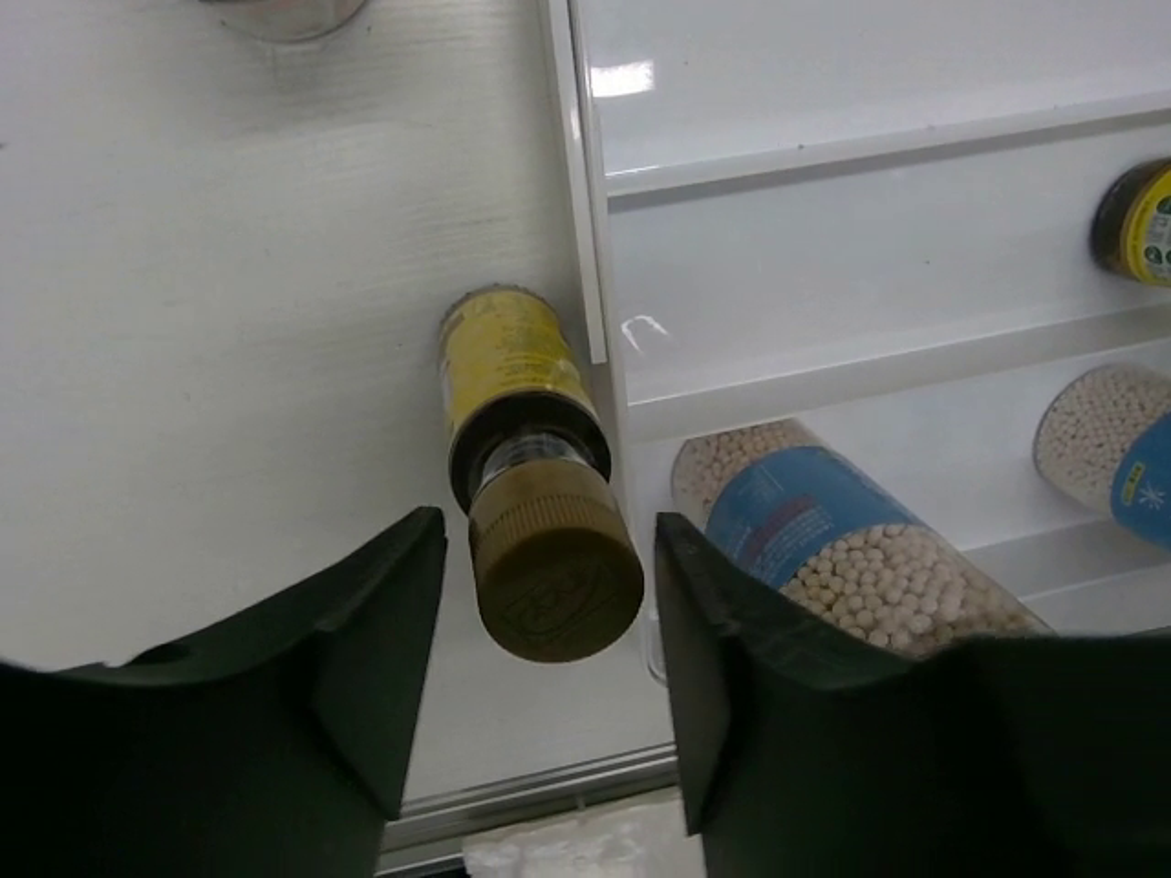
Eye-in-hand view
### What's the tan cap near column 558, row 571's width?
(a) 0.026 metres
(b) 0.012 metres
(a) 0.026 metres

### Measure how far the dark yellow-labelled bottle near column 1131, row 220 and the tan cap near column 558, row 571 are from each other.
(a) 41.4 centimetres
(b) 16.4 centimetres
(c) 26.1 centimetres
(c) 26.1 centimetres

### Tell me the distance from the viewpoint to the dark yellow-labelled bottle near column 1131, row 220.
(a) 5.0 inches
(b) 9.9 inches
(b) 9.9 inches

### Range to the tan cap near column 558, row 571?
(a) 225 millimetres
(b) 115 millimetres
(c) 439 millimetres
(b) 115 millimetres

